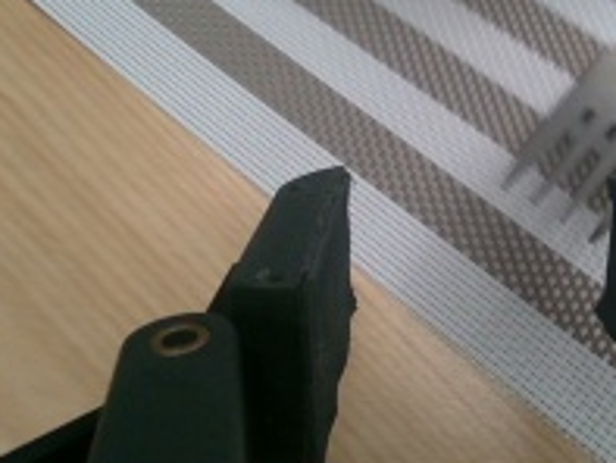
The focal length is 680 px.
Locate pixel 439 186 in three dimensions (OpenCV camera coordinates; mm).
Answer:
(26, -9, 133)

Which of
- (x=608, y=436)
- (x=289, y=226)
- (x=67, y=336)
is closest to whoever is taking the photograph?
(x=289, y=226)

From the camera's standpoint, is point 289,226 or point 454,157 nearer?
point 289,226

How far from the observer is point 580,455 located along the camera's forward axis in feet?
0.377

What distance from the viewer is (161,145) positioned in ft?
0.476

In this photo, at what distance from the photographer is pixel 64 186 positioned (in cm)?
14.5

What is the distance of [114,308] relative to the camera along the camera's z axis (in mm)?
136

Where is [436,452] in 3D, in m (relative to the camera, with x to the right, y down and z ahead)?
(0.023, 0.038, 0.119)

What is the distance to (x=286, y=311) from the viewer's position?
7.2 centimetres

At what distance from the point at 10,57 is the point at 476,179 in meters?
0.104

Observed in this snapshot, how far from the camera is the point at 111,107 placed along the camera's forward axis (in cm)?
14.9

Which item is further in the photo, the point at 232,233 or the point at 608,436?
the point at 232,233

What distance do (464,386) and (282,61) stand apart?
0.077 meters

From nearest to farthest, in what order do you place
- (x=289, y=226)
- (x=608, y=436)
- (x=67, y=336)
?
(x=289, y=226), (x=608, y=436), (x=67, y=336)

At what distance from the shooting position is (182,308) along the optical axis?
134 millimetres

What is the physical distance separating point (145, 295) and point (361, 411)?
0.151 feet

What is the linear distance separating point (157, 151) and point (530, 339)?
0.083 m

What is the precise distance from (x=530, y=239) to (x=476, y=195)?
1.3 centimetres

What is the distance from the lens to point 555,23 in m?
0.140

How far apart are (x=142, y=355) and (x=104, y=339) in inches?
2.72

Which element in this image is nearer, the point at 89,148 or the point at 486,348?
the point at 486,348

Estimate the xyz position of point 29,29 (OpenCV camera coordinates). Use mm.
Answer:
(-60, -45, 159)

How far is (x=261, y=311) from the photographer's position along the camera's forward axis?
2.87 inches
